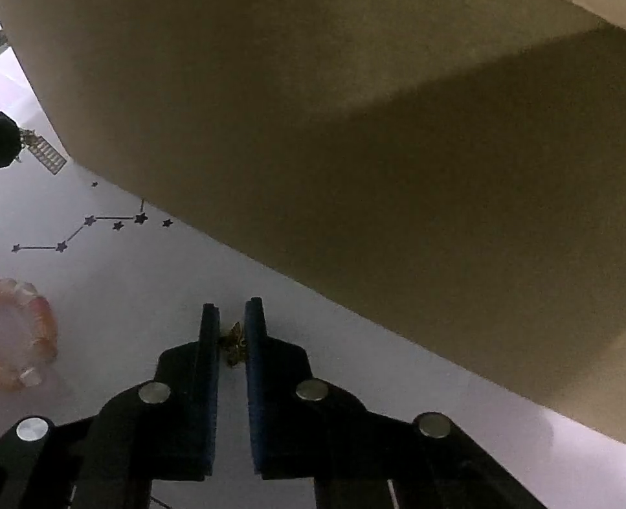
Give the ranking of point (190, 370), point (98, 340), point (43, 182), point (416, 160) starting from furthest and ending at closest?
point (43, 182)
point (98, 340)
point (190, 370)
point (416, 160)

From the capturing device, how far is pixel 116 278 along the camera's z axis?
0.136 meters

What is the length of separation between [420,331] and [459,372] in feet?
0.076

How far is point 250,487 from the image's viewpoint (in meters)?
0.103

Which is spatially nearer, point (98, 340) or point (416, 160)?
point (416, 160)

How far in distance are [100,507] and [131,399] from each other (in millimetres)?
29

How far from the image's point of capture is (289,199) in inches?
3.83

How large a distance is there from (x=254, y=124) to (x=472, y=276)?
58 mm

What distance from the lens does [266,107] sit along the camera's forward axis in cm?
7.4

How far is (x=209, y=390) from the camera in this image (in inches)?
3.22

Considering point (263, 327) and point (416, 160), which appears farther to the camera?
point (263, 327)

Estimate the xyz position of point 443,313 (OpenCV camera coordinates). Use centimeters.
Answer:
(3.6, 1.6, 10.3)

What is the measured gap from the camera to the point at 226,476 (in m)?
0.104

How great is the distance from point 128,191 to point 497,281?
5.75 inches

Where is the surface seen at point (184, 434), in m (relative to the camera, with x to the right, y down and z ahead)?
(-0.024, 0.036, 0.070)

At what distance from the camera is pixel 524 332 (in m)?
0.089

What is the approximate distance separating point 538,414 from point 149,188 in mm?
166

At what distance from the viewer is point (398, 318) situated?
119mm

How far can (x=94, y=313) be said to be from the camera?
12.8 centimetres

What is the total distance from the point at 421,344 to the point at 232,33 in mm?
106

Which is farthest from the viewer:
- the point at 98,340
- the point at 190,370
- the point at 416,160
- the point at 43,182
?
the point at 43,182

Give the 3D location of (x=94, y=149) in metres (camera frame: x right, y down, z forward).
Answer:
(-0.088, -0.043, 0.140)
